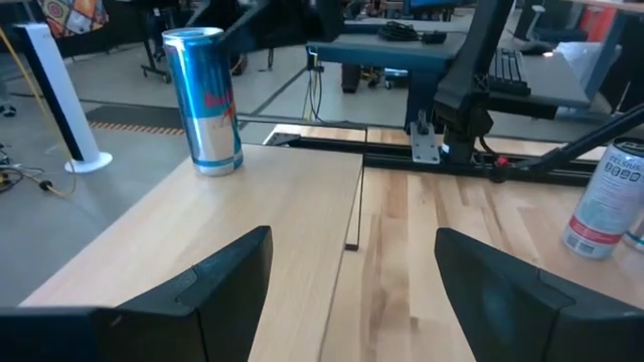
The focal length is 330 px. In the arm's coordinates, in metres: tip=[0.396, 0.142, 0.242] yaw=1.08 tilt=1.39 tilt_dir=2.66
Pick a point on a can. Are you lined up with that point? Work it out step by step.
Can: pixel (197, 61)
Where the gripper would land if lowered vertically: below the image
Gap right in the image ≈ -0.118 m
Gap up in the image ≈ 0.203 m
Image right, in the arm's axes = (cos(yaw), sin(yaw)) = (cos(1.08), sin(1.08)) = (0.471, 0.882)
Image up, in the arm's axes = (-sin(yaw), cos(yaw)) = (-0.882, 0.471)
Move = gap right * image right + gap up * image up = -0.118 * (0.471, 0.882) + 0.203 * (-0.882, 0.471) = (-0.235, -0.008) m
Goal = tip + move = (0.396, 0.142) + (-0.235, -0.008) = (0.161, 0.134) m
Distance to move = sqrt((-0.235)^2 + (-0.008)^2) = 0.235 m
Lined up (within 0.02 m)? 0.235 >= 0.02, so no
